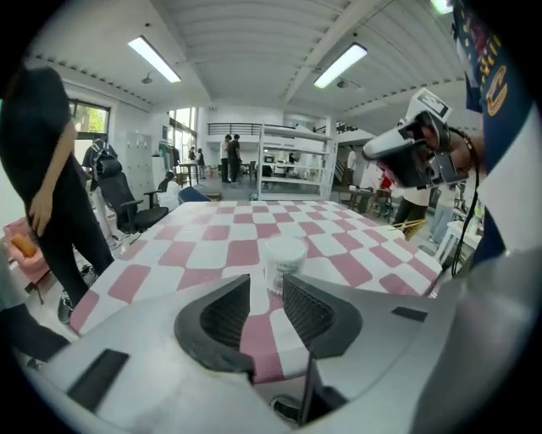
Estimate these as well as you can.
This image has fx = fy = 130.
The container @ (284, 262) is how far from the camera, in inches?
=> Close to 5.7 inches.
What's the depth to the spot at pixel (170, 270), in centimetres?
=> Roughly 18.3 centimetres.
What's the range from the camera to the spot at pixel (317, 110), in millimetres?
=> 2991 millimetres.
